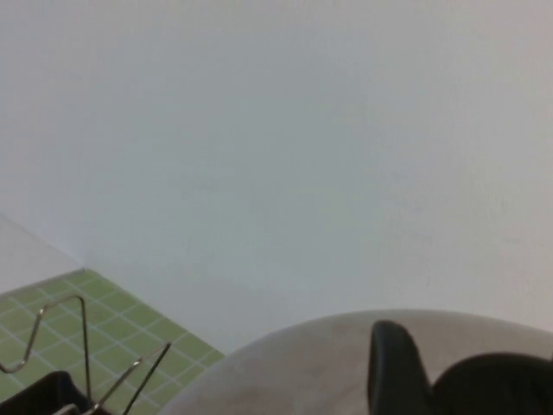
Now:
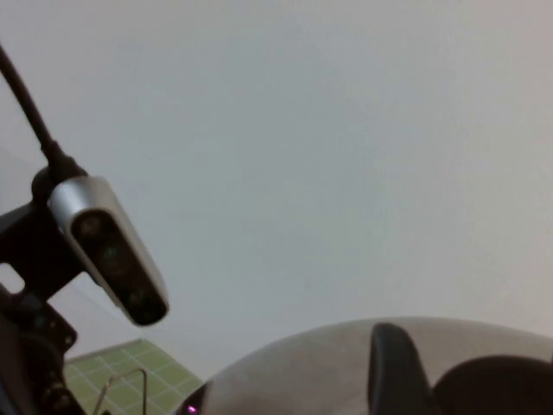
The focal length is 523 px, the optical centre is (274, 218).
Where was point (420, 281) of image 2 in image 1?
[359, 190]
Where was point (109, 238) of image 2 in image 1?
moved
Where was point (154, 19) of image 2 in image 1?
out of view
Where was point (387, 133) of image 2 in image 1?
[324, 33]
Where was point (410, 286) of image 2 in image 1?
[349, 196]
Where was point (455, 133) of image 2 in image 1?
[394, 31]
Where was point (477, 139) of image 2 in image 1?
[416, 37]
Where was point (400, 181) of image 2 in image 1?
[338, 86]
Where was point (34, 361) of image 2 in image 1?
out of view
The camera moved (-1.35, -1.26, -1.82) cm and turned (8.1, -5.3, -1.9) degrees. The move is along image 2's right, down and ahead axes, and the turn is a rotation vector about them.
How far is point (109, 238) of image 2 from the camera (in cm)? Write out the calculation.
Match in image 1: it moved, so can't triangulate
Estimated depth ≈ 24.4 cm
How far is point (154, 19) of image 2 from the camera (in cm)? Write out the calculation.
Match in image 1: out of view, so can't triangulate
Estimated depth ≈ 59.5 cm
